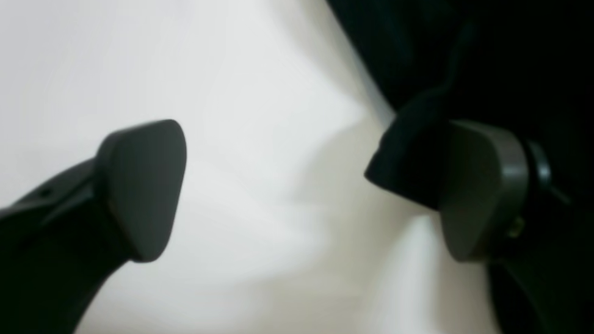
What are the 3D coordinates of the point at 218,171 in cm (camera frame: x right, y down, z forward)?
(-3.7, 0.2, 16.0)

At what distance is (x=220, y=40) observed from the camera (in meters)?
0.146

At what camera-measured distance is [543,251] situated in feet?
0.209

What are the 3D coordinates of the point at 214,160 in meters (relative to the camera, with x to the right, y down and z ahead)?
(-0.038, -0.003, 0.159)

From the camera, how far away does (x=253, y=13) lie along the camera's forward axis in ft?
0.455

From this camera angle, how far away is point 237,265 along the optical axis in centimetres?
16.4

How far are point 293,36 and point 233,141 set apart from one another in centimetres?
5.3

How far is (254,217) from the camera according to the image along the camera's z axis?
157 millimetres

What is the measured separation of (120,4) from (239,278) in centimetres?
14.2

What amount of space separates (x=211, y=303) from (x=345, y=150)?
0.351 feet

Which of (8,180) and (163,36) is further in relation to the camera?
(8,180)

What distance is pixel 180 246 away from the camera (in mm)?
175

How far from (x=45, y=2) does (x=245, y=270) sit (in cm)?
17.1

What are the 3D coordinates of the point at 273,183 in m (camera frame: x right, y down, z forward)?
(-0.010, 0.007, 0.151)

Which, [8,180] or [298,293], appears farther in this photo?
[8,180]

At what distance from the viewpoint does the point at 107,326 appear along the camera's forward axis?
8.14 inches

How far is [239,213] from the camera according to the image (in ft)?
0.524

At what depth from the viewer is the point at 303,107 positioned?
0.140 m

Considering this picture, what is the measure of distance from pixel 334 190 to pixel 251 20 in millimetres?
80

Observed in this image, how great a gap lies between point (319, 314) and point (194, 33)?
138 millimetres
